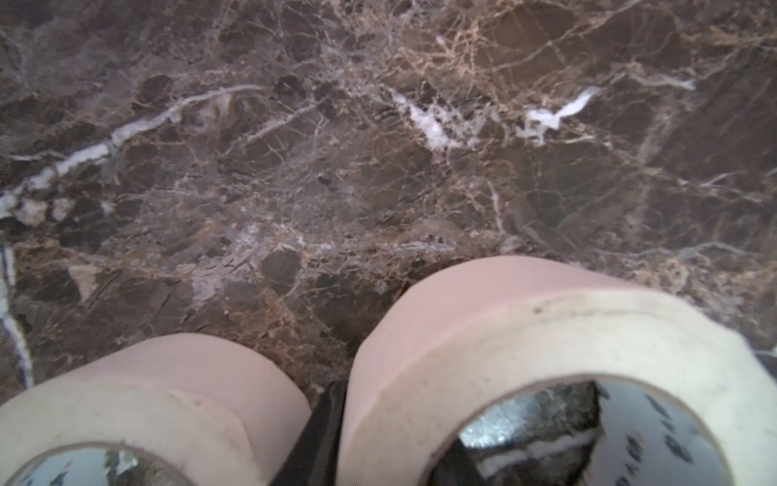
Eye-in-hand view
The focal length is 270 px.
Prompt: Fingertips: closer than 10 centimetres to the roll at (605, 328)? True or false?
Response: True

